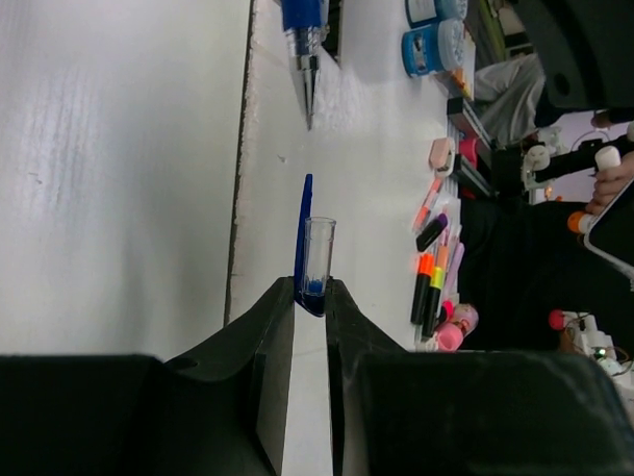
Input: The spot at pixel 333,339 is how far from the camera, in cm? Format: JSON
Output: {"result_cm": 8.9}
Input: Camera-to-spot at pixel 66,13 range, in cm? Format: JSON
Output: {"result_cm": 20.2}
Input: Depth reading at the spot at pixel 225,234, in cm? Format: JSON
Output: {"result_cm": 29.0}
Input: I want to know how far the spot at pixel 333,339 is from the spot at pixel 484,227. Measure in cm. Format: JSON
Output: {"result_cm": 89.8}
